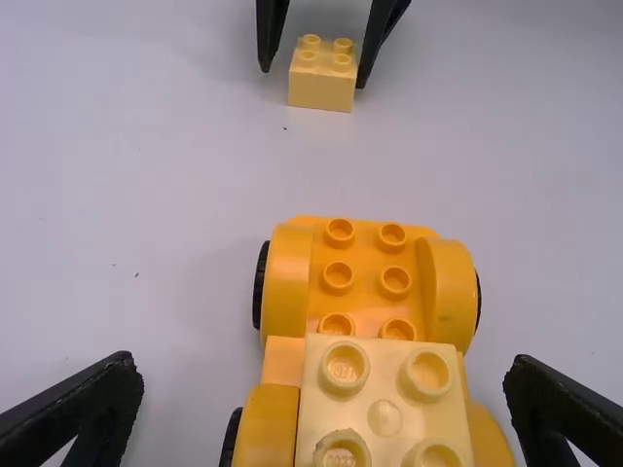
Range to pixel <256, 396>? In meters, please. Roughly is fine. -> approximately 0.08 meters
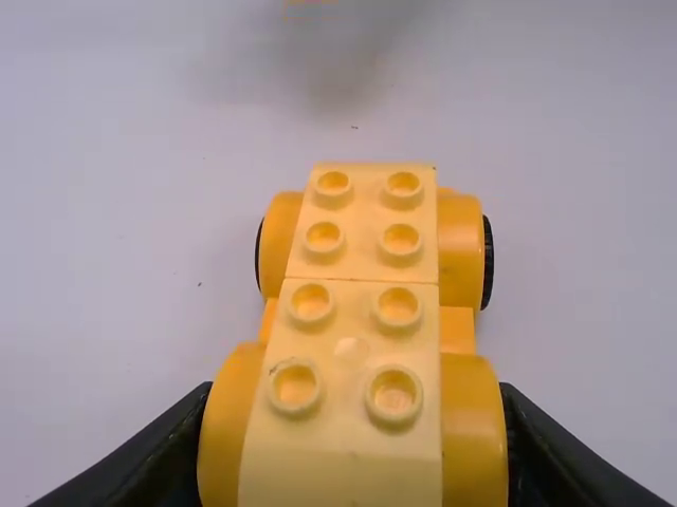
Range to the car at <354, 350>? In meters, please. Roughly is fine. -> approximately 0.07 meters
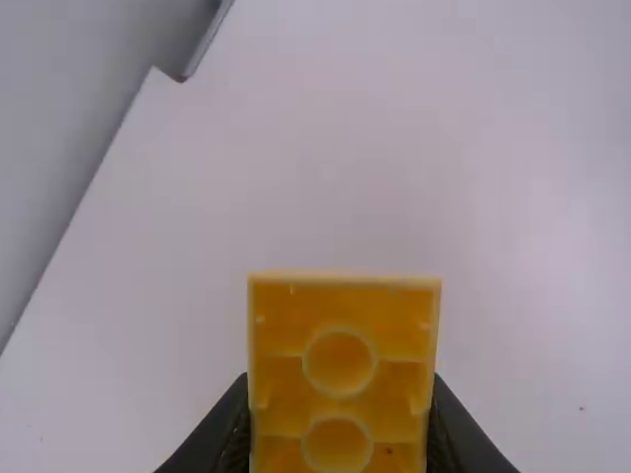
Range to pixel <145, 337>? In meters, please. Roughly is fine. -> approximately 0.29 meters
